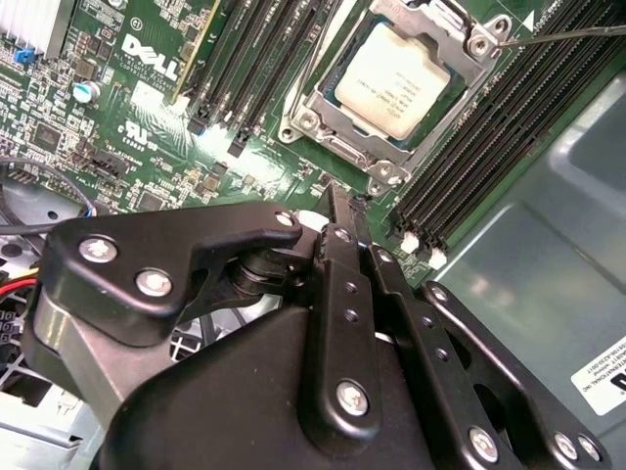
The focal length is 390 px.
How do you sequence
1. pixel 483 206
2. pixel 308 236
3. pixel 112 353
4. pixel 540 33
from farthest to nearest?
pixel 483 206 → pixel 540 33 → pixel 308 236 → pixel 112 353

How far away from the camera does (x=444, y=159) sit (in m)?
0.20

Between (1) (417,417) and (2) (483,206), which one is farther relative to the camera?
(2) (483,206)

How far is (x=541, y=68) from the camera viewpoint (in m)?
0.18

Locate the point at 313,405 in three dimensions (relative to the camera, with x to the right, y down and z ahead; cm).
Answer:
(0.0, 2.7, 6.1)

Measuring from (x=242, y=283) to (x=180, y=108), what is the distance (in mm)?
117

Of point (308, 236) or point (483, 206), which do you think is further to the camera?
point (483, 206)

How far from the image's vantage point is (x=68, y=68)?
179 millimetres

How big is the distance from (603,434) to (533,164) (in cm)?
13.4

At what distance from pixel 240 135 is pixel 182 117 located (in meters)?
0.03

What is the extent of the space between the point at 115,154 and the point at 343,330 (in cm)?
17.3

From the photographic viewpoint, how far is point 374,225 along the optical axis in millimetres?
224

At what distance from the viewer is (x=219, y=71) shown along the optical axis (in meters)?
0.18

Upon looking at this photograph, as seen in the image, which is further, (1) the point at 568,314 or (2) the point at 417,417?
(1) the point at 568,314

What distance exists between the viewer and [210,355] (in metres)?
0.07

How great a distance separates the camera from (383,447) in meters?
0.06

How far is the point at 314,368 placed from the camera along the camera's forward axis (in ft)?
0.22

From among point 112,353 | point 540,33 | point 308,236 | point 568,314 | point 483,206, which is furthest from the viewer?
point 483,206

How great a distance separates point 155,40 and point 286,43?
0.195 feet

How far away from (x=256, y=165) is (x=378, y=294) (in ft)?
0.39

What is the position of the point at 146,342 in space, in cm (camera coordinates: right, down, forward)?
(-2.9, 1.9, 6.8)

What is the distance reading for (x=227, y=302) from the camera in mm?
111

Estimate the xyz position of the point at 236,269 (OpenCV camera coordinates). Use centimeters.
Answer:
(-2.1, 1.0, 11.0)
